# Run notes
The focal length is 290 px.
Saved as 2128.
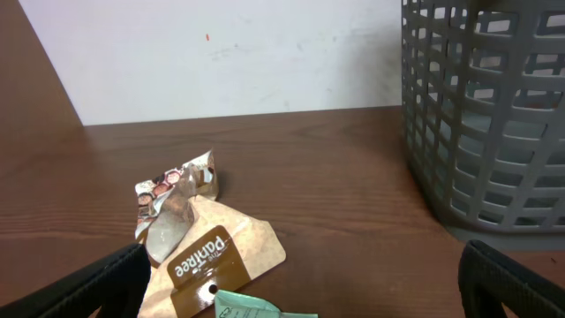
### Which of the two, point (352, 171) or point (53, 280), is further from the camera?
point (352, 171)

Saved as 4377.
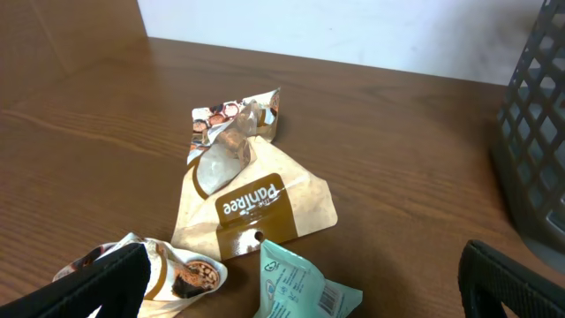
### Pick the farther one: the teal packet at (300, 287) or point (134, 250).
the teal packet at (300, 287)

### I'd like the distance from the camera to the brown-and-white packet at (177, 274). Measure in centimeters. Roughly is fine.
around 20 cm

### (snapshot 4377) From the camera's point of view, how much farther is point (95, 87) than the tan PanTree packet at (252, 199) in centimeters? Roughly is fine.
around 22 cm

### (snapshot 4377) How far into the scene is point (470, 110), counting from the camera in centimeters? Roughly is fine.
around 44 cm

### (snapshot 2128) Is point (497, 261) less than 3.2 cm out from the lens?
no

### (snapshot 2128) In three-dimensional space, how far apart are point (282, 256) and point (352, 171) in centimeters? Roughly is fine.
around 18 cm

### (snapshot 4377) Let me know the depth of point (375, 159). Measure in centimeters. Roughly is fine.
around 36 cm

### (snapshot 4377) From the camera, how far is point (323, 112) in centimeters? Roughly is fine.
around 43 cm

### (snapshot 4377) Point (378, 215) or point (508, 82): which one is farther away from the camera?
point (508, 82)

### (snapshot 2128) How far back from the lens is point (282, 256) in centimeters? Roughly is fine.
around 29 cm

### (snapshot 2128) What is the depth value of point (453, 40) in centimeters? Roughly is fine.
around 21 cm

